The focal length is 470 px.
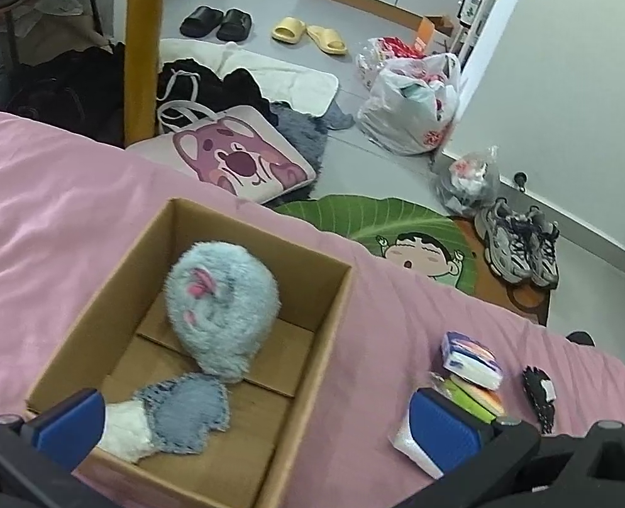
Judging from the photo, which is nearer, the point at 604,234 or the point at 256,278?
the point at 256,278

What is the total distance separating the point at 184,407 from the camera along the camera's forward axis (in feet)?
1.025

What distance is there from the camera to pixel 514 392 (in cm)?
42.3

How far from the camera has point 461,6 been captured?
1.373 m

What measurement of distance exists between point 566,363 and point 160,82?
111.0 centimetres

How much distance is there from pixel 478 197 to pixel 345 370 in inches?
38.37

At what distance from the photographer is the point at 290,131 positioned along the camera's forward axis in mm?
1346

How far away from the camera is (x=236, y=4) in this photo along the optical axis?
76.40 inches

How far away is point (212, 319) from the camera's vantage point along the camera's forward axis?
1.092ft

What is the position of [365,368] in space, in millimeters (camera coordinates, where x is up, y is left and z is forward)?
(-100, -48, 403)

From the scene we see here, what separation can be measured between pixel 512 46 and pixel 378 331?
103.6cm

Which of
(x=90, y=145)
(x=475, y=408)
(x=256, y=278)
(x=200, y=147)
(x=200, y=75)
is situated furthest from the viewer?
(x=200, y=75)

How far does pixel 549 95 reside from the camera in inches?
45.29

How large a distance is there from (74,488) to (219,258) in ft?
0.881

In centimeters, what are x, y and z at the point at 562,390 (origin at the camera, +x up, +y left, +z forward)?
(-14.2, -27.5, 44.1)

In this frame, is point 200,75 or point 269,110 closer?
point 200,75

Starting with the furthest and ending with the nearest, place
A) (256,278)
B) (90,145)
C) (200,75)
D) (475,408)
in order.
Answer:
1. (200,75)
2. (90,145)
3. (475,408)
4. (256,278)

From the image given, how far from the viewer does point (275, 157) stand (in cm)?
112.9

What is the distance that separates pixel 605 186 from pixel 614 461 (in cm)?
149.8

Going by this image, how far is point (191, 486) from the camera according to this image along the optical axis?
296mm

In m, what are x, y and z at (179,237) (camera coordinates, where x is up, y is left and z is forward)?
(0.014, 0.109, 0.376)

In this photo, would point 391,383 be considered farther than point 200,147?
No

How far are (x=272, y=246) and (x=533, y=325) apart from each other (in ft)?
1.064
